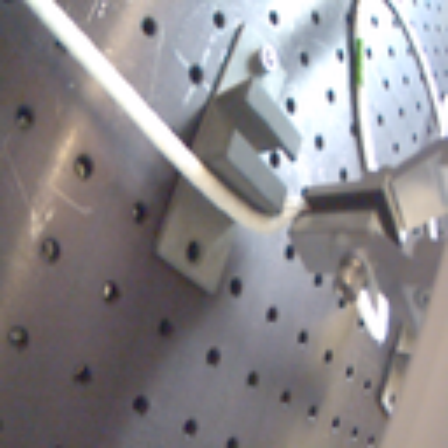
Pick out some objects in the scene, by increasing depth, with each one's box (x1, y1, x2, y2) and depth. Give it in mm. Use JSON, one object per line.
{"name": "gray metal bracket", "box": [158, 28, 301, 294], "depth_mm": 133}
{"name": "gray metal bracket", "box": [378, 326, 416, 416], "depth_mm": 233}

